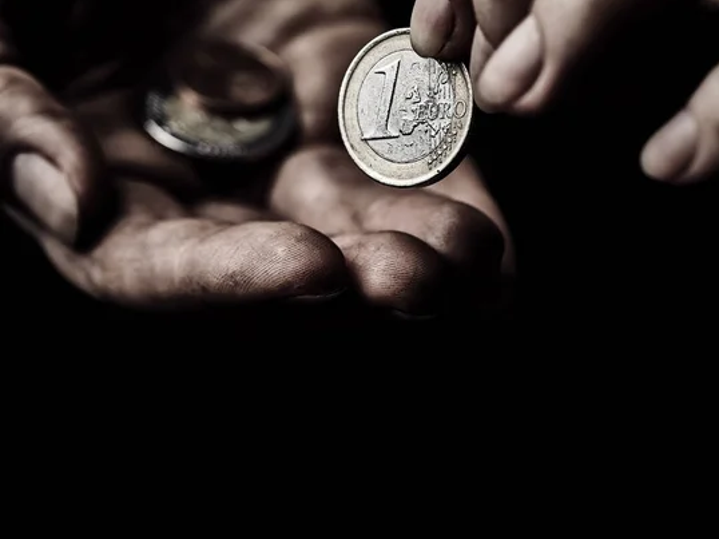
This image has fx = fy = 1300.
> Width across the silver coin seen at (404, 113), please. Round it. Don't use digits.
two centimetres
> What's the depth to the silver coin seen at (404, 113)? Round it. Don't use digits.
nineteen centimetres
